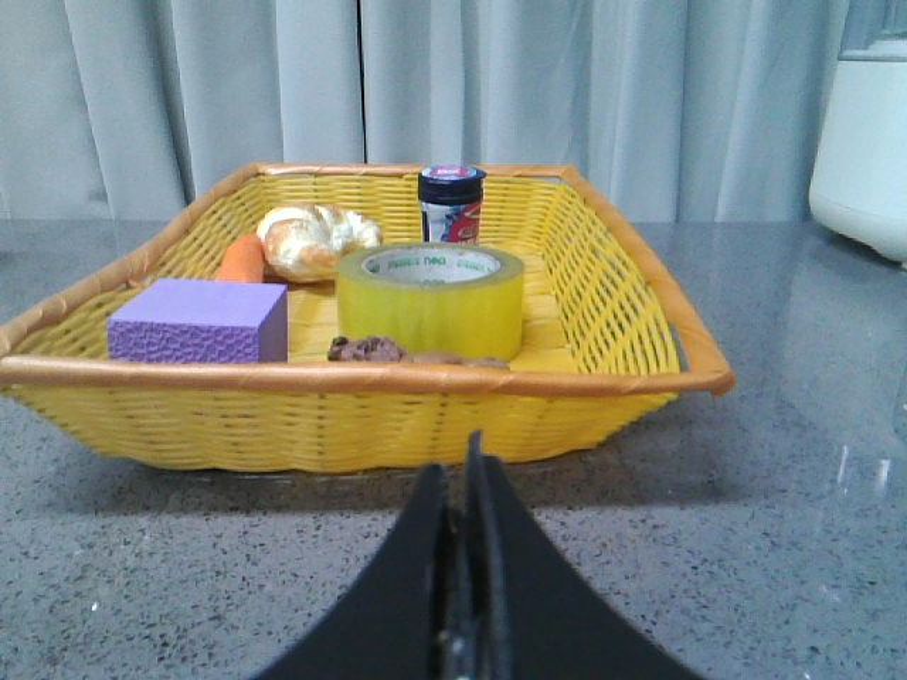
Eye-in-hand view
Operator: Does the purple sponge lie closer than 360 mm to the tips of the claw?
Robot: Yes.
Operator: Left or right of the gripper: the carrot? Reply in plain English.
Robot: To reach the carrot, the hand has to go left.
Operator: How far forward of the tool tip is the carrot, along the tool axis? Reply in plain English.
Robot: The gripper's remaining advance to be level with the carrot is 347 mm.
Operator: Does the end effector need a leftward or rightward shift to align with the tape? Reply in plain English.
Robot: The tape is positioned to the gripper's left.
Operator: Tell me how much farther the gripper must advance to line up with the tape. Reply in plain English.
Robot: The remaining forward travel before the fingers are even with the tape is 245 mm.
